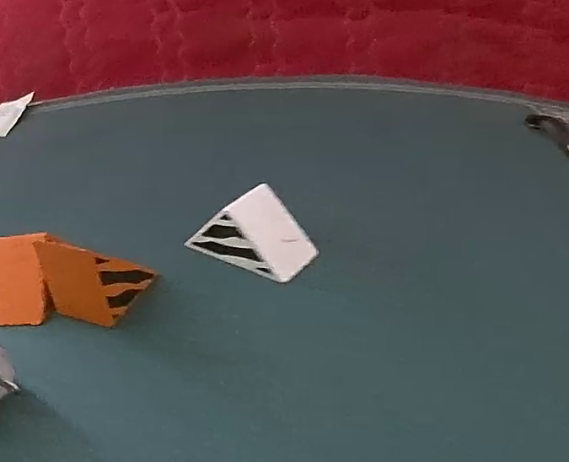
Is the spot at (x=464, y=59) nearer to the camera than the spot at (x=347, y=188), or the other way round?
The spot at (x=347, y=188)
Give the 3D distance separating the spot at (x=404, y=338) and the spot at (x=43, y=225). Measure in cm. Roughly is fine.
21cm
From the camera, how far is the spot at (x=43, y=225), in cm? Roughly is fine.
28cm
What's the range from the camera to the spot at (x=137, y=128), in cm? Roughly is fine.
41cm
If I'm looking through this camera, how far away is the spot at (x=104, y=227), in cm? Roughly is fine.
27cm
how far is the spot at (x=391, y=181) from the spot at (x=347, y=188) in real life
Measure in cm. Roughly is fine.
3cm
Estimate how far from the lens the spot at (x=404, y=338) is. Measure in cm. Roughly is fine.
19cm
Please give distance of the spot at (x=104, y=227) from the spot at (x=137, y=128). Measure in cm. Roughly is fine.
16cm
